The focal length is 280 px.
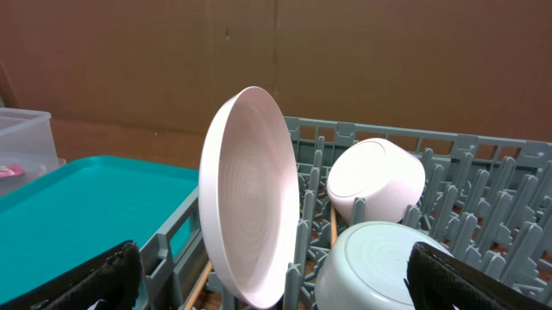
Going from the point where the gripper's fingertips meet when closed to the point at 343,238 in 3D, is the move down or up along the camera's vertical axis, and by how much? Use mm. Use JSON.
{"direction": "down", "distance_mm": 36}

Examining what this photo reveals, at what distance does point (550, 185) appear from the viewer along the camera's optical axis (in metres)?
0.395

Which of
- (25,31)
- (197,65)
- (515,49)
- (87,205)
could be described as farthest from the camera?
(25,31)

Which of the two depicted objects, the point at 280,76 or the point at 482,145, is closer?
the point at 482,145

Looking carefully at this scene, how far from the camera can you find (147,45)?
0.630 m

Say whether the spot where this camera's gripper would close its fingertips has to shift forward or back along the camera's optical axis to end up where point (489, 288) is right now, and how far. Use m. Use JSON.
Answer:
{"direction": "back", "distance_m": 0.032}

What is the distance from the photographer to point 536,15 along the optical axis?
0.454 metres

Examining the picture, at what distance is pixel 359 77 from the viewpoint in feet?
1.818

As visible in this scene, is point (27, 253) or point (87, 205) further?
point (87, 205)

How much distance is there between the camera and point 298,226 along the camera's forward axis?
25.4cm

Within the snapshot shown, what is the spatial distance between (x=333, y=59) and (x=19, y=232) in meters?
0.566

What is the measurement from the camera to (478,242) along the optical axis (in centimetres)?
36.1

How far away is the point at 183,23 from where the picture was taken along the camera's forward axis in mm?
588

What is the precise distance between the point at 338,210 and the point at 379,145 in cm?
9.1

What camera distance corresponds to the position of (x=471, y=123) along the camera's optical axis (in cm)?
54.2

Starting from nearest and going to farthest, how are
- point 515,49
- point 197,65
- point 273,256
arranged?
point 273,256 < point 515,49 < point 197,65

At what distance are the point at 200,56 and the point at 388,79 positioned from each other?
15.59 inches

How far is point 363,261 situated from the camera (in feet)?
0.690

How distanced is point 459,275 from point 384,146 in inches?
10.53

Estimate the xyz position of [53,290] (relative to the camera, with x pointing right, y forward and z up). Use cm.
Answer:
(-4.9, 6.1, -3.0)

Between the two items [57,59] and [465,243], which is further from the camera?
[57,59]

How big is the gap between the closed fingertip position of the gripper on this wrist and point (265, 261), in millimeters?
189

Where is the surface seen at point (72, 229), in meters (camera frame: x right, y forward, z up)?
(-0.266, 0.368, -0.101)

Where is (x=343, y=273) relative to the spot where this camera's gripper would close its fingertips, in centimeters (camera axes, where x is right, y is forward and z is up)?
(5.1, 10.8, -5.2)

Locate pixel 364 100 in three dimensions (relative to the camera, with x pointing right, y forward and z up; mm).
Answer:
(186, 571, 110)

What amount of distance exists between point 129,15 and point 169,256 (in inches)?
23.13

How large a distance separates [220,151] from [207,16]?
1.631 ft
